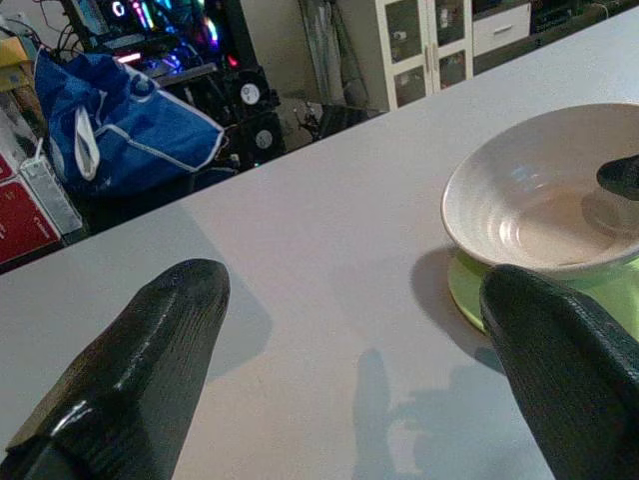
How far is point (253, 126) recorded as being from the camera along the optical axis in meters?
0.978

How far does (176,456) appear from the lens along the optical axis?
0.076 metres

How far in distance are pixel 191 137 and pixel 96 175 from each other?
0.171 metres

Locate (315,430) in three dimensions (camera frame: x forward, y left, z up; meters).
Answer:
(0.243, 0.006, -0.115)

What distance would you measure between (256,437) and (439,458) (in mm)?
108

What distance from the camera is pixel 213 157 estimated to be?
0.760m

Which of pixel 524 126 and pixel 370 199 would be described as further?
pixel 370 199

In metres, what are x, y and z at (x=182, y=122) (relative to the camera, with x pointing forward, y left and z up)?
(0.729, 0.256, 0.209)

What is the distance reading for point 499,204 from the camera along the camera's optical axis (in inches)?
13.23

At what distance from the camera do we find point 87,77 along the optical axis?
25.76 inches

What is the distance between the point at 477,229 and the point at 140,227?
0.446m

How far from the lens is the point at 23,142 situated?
68.9cm

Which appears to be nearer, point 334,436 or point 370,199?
point 334,436

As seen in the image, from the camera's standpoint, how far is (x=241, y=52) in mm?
1102

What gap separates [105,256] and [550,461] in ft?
1.756

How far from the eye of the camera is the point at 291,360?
0.964ft

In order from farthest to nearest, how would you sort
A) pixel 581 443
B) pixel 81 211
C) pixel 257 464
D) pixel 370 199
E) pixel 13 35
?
pixel 13 35 > pixel 81 211 > pixel 370 199 > pixel 257 464 > pixel 581 443

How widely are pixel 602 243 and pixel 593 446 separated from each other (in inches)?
10.56

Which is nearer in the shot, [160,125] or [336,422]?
[336,422]

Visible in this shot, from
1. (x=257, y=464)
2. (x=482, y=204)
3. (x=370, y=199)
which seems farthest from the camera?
(x=370, y=199)

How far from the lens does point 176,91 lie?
925mm

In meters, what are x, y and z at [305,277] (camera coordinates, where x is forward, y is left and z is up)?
(0.374, 0.018, -0.035)

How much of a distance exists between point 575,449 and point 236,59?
1.205 metres
